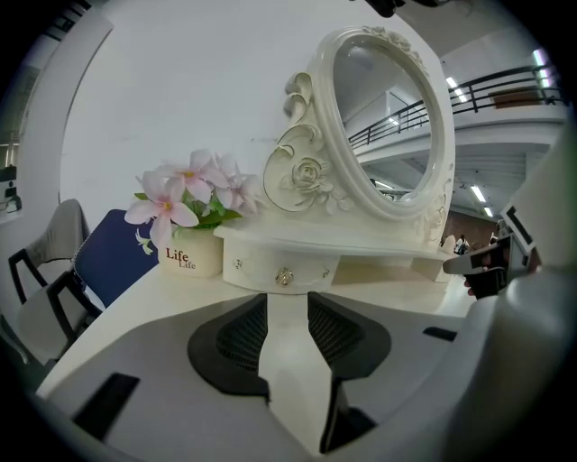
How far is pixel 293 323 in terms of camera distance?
147 millimetres

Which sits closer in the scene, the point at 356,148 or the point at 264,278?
the point at 264,278

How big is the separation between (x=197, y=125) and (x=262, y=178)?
0.664 feet

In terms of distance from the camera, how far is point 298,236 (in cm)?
17.5

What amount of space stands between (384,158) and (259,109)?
3.958 meters

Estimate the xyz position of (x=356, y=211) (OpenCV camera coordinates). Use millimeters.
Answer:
(163, -42, 295)

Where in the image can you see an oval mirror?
(388, 127)

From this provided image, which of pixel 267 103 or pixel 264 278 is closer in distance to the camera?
pixel 264 278

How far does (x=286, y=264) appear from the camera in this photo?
0.574ft

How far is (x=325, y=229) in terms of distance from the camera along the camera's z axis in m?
0.264

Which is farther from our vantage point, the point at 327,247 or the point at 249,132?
the point at 249,132

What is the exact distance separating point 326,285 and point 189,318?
0.190 m

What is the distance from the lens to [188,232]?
16.0cm

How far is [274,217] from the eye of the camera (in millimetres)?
269

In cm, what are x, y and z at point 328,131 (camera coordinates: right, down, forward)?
(8.4, -19.5, 22.9)

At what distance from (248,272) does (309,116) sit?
302 millimetres

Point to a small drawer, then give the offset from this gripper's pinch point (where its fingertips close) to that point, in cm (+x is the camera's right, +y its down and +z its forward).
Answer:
[281,272], offset (-1.4, 0.3, 6.7)

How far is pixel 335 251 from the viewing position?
6.50 inches

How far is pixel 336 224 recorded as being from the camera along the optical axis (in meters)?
0.297
